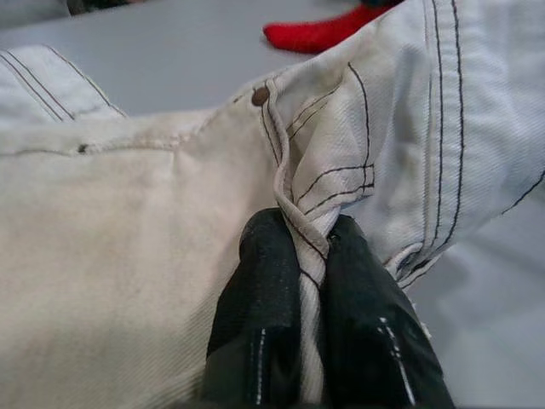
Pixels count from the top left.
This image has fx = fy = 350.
Relative to the camera, the surface at <194, 289> sits at a depth of 9.5 cm.
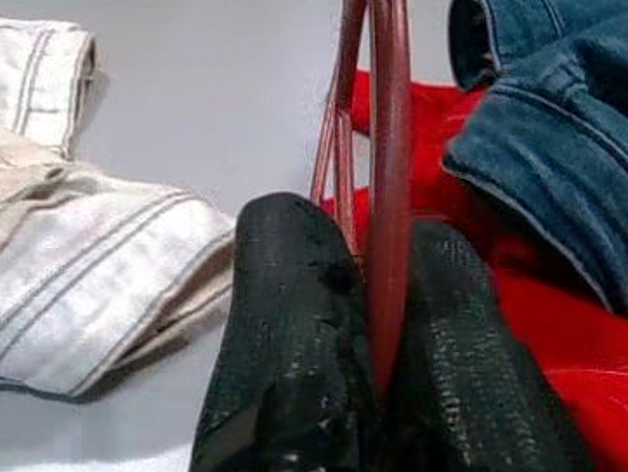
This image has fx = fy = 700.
Relative to the camera, the surface at <575, 45> sits at a depth of 21.4 cm.
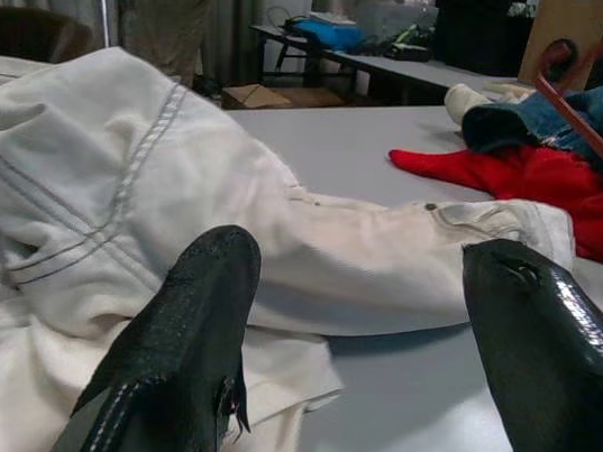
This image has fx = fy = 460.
Relative to the camera, the surface at <174, 245> sits at a depth of 19.7 cm.
